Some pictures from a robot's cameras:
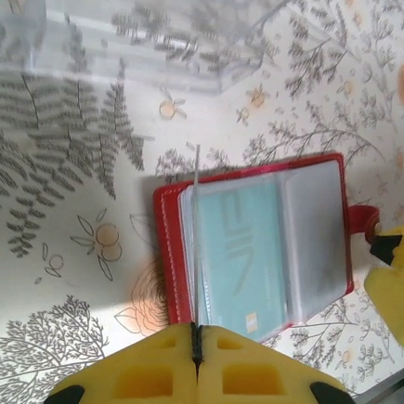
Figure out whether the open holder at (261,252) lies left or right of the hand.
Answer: right
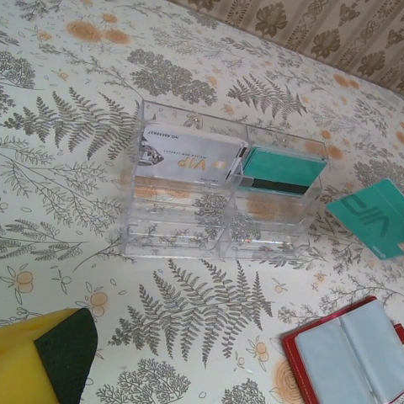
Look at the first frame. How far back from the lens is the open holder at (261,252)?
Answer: ~20.3 cm
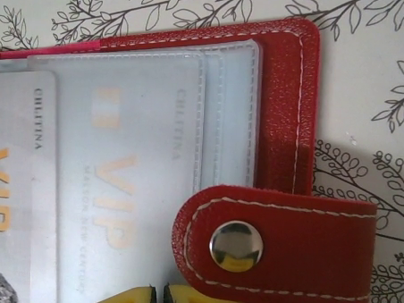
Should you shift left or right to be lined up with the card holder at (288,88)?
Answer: right
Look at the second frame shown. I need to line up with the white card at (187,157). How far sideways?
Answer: left 5.7 cm
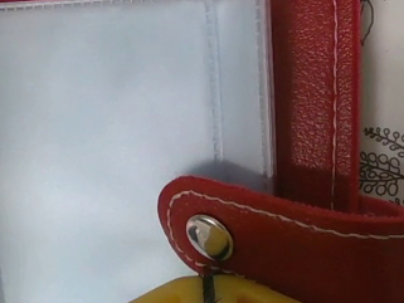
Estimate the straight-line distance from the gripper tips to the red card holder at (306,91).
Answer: ~4.4 cm
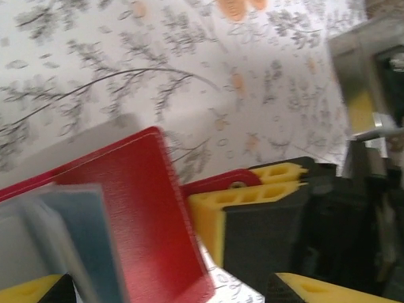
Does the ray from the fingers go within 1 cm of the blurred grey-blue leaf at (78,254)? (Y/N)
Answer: N
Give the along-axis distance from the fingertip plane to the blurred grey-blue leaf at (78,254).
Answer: ~2.3 cm
